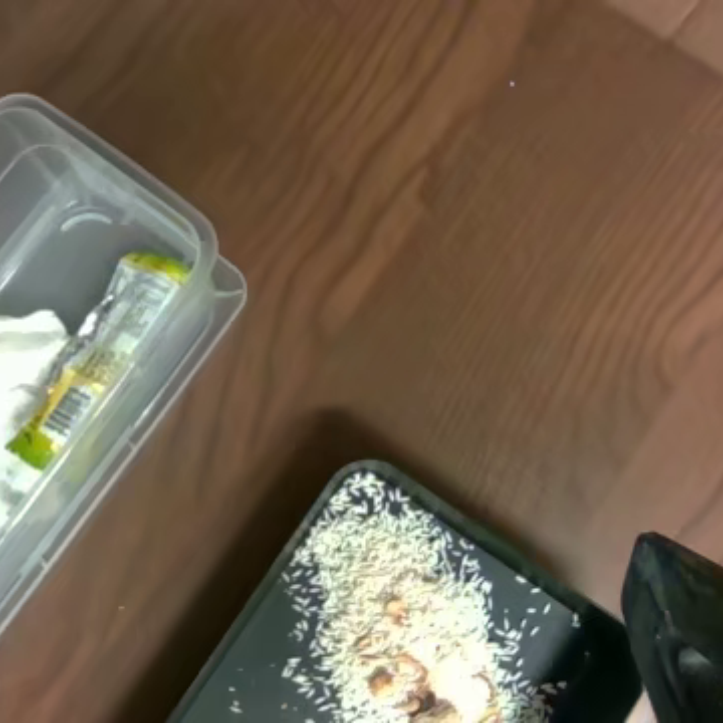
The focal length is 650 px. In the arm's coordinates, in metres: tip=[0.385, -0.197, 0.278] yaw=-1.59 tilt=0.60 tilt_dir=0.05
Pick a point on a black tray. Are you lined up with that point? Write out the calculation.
Black tray: pixel (239, 691)
Where the gripper would land if lowered straight down: (312, 501)
Gap right in the picture ≈ -0.040 m
Gap up in the picture ≈ -0.106 m
Picture right, in the arm's axes = (cos(yaw), sin(yaw)) = (cos(-1.59), sin(-1.59)) = (-0.019, -1.000)
Picture up, in the arm's axes = (-sin(yaw), cos(yaw)) = (1.000, -0.019)
Move = gap right × picture right + gap up × picture up = -0.040 × (-0.019, -1.000) + (-0.106) × (1.000, -0.019) = (-0.105, 0.042) m
New position = tip + move = (0.385, -0.197) + (-0.105, 0.042) = (0.280, -0.155) m
Length of the move = √((-0.105)² + 0.042²) = 0.113 m
Lined up (within 0.02 m)? 0.113 ≥ 0.02, so no
